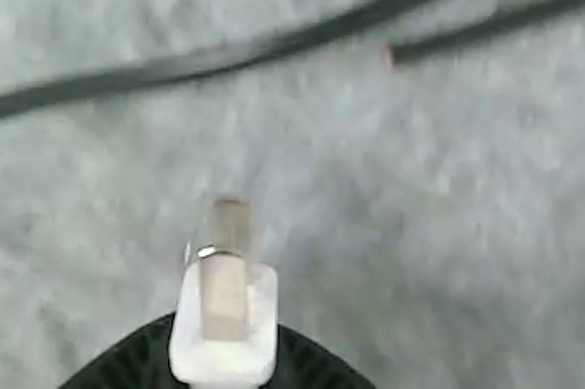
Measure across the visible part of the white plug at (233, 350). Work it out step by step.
Actual size ≈ 1.6 cm
Edge pixels: (170, 347), (275, 352)
Apparent size = √((275 − 170)² + (352 − 347)²) = 105 px
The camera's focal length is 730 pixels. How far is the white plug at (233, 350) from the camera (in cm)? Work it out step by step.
Depth = focal length × actual size ÷ apparent size = 730 × 1.6 ÷ 105 = 11.1 cm
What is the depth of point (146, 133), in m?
0.134
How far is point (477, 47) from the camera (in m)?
0.127
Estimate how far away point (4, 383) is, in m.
0.159
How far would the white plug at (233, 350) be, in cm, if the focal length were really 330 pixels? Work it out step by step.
Depth = focal length × actual size ÷ apparent size = 330 × 1.6 ÷ 105 = 5.0 cm
